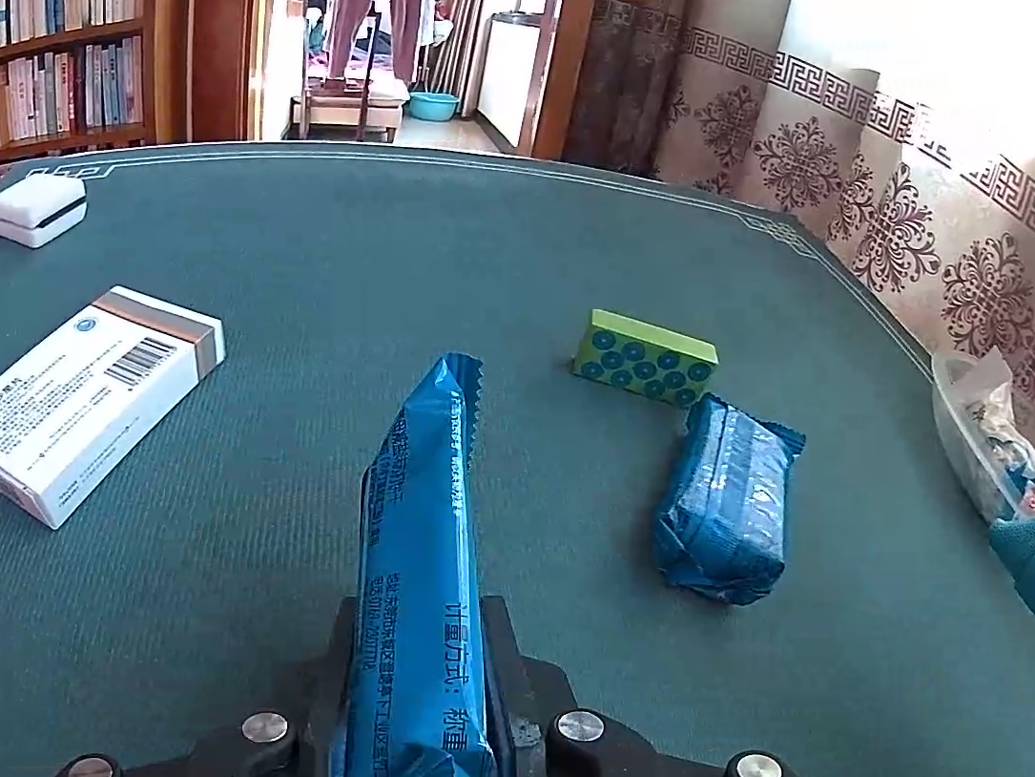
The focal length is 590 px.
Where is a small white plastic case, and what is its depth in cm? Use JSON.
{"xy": [35, 206], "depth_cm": 27.1}
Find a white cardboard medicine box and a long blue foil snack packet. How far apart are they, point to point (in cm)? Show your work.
White cardboard medicine box: pixel (84, 400), depth ≈ 17.9 cm
Long blue foil snack packet: pixel (426, 555), depth ≈ 9.8 cm
Gap in the image plane ≈ 12.5 cm
Depth gap = 17.9 - 9.8 = 8.1 cm
Total distance = √(gap in the image plane² + depth gap²) = √(12.5² + 8.1²) = 14.9 cm
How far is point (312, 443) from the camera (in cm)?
20.8
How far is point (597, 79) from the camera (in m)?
0.844
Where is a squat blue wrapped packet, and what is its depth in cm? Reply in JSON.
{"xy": [726, 511], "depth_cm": 18.1}
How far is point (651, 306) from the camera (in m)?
0.315
